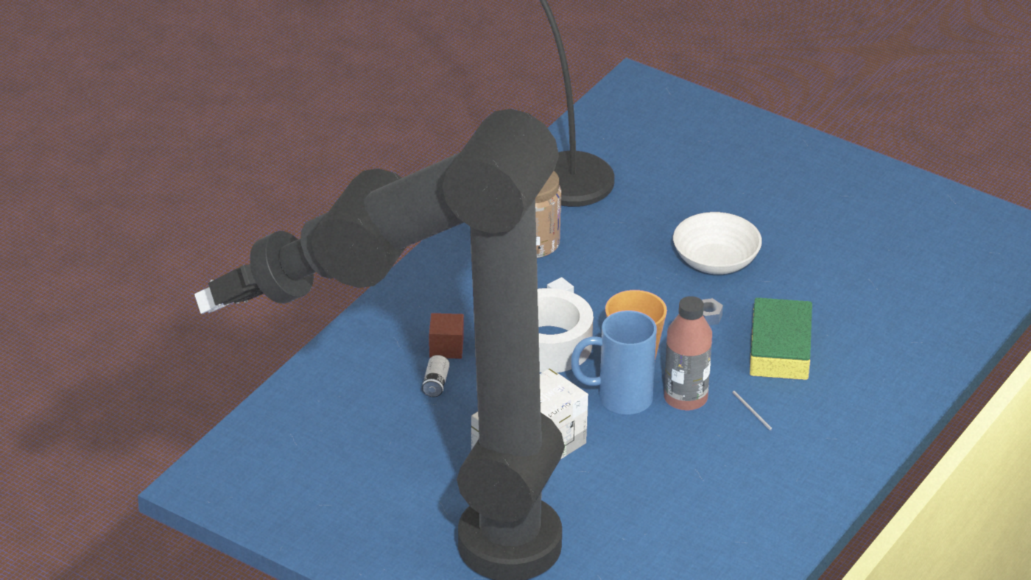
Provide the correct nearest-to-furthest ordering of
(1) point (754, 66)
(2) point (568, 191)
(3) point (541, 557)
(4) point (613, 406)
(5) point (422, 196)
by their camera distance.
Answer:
(5) point (422, 196) → (3) point (541, 557) → (4) point (613, 406) → (2) point (568, 191) → (1) point (754, 66)

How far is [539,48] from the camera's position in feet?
19.31

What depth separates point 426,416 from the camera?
3.83m

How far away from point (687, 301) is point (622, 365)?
111mm

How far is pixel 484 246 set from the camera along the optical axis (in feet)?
10.94

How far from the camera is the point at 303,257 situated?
137.39 inches

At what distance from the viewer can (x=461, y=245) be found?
161.03 inches

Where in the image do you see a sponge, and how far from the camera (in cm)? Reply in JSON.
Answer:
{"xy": [781, 338], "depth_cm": 389.1}

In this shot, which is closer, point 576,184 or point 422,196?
point 422,196

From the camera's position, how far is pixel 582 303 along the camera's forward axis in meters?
3.92

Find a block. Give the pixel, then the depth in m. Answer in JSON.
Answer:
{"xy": [446, 335], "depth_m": 3.886}

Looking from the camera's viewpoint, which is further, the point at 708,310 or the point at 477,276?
the point at 708,310

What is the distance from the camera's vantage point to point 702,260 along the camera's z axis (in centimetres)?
406.6

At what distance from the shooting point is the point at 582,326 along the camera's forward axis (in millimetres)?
3888

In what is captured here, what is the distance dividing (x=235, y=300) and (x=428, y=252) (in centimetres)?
55.8

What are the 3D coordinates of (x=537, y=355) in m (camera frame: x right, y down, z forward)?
(0.024, 0.072, 3.452)

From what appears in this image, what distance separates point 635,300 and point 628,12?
2160 mm

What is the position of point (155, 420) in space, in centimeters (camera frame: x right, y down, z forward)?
(-58.1, 21.1, 504.6)

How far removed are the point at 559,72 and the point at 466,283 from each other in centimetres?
184.5
